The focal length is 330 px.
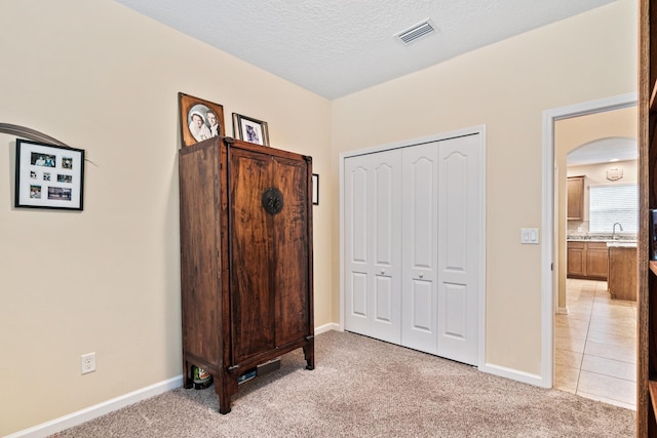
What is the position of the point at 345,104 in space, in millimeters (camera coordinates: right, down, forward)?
(189, -1282, 3666)

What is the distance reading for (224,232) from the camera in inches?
84.0

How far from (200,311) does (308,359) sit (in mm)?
1005

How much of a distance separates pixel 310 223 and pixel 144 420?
1729 millimetres

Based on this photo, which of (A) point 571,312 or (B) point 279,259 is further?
(A) point 571,312

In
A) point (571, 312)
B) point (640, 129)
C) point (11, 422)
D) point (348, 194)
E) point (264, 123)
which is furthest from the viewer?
point (571, 312)

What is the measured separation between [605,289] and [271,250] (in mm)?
6661

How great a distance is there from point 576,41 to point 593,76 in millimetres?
284

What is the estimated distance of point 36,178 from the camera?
1848mm

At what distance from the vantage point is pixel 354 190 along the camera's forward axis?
3.58m

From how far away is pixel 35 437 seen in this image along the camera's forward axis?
1836 mm

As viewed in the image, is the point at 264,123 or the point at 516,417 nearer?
the point at 516,417

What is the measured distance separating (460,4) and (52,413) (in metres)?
3.56

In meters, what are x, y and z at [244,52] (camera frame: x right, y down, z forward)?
(-0.70, -1.40, 2.77)

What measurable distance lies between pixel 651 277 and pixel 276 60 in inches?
112

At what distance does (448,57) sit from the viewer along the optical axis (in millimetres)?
2846

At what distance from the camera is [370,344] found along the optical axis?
3279mm

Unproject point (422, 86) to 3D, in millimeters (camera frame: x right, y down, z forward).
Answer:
(873, -1231, 3055)

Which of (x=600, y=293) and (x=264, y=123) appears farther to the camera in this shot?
(x=600, y=293)

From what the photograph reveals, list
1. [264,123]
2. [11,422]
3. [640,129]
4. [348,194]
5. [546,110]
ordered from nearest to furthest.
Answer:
1. [640,129]
2. [11,422]
3. [546,110]
4. [264,123]
5. [348,194]

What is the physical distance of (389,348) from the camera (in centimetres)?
316

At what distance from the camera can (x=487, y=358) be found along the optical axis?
2.66 meters

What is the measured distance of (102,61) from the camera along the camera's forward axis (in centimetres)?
210
